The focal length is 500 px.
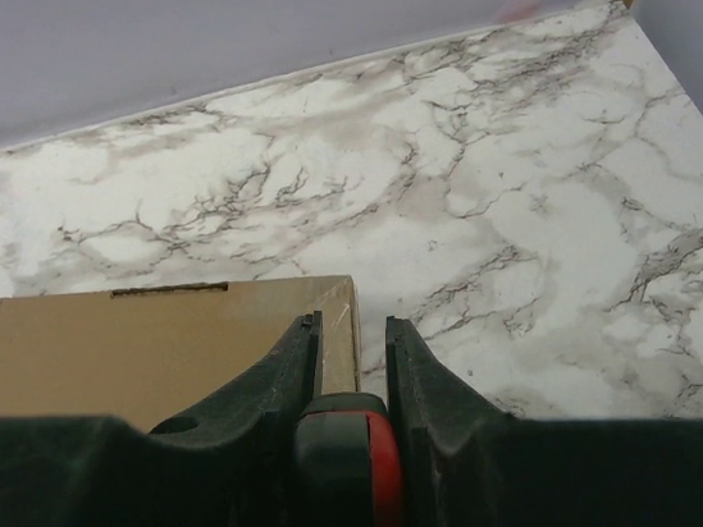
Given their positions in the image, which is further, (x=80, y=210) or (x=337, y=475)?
(x=80, y=210)

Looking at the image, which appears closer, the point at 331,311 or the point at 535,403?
the point at 331,311

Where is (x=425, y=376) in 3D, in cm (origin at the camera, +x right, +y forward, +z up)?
(1.4, 9.6, -2.2)

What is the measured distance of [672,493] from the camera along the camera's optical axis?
0.029 meters

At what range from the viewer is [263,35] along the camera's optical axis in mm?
367

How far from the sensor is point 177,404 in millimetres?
232

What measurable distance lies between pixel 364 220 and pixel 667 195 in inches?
8.10

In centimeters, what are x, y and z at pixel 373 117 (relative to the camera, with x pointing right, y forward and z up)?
(1.6, 37.1, 10.8)

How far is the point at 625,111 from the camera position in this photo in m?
0.355

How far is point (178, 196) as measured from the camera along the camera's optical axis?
0.356 m

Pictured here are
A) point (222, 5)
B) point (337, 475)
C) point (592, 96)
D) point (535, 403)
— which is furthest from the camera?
point (592, 96)

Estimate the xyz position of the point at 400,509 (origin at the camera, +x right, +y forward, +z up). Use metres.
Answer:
(0.008, 0.080, -0.040)

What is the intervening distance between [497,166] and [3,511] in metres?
0.347

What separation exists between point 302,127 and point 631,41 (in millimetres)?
268

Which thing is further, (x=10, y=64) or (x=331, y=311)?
(x=10, y=64)

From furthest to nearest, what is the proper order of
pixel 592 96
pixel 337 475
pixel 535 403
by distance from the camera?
pixel 592 96, pixel 535 403, pixel 337 475

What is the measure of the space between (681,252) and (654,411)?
0.106 m

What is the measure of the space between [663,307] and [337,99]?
0.266m

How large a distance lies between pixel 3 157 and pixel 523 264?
0.380 meters

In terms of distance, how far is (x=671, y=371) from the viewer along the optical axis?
11.01 inches

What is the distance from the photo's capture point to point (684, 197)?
1.061 ft

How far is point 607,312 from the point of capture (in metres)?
0.297

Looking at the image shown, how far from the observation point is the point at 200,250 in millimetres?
337
